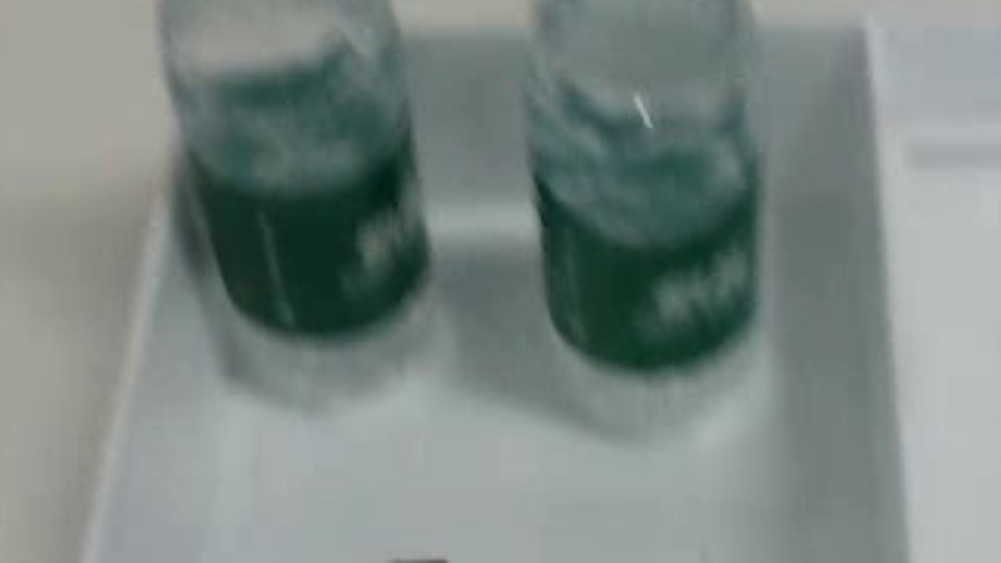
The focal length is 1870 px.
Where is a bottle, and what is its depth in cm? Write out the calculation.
Location: (284, 63)
Endpoints: (173, 97), (402, 55)
Size in pixels = √((402 - 173)² + (97 - 55)²) = 233 px
Physical size ≈ 5.7 cm
Depth = focal length × physical size / size in pixels = 1870 × 5.7 / 233 = 45.7 cm
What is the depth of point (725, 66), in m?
0.434
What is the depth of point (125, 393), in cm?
46.9
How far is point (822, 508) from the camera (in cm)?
50.7
